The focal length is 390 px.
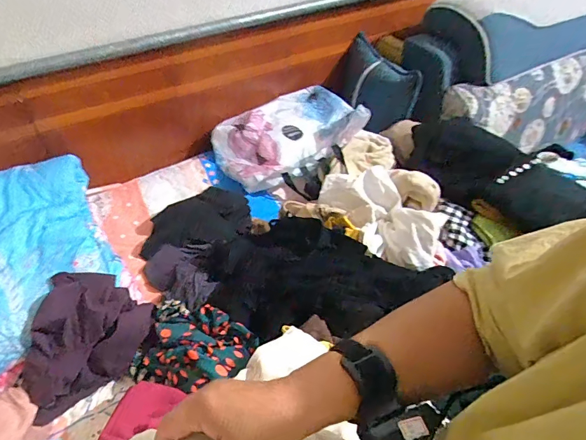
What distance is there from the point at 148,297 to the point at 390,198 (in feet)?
2.113

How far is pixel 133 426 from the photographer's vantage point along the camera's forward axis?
0.640 m

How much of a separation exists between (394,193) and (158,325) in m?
0.634

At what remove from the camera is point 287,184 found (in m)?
1.162

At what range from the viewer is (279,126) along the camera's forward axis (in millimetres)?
1210

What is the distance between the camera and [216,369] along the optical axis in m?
0.727

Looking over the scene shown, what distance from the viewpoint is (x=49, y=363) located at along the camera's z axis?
729 mm

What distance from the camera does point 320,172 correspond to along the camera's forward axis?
1.147 m

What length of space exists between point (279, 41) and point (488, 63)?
597 millimetres

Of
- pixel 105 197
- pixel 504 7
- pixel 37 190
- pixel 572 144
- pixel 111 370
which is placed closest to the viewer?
pixel 111 370

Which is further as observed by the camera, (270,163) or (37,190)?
(270,163)

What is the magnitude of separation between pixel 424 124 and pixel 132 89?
2.684 ft

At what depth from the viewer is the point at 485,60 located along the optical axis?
3.889ft

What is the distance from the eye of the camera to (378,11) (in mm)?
1250

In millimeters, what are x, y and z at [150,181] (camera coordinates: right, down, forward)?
(-440, -120, 1145)

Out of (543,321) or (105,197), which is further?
(105,197)

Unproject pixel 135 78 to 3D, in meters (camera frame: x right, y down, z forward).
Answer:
(-0.417, -0.373, 0.978)

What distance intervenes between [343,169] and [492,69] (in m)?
0.533

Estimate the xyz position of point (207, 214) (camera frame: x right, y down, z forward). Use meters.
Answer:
(-0.238, -0.016, 1.047)

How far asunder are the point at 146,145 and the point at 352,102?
67.9 cm

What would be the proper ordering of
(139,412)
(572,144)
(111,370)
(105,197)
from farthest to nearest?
(572,144)
(105,197)
(111,370)
(139,412)

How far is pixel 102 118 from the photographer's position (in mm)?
1028

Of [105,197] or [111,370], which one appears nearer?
[111,370]
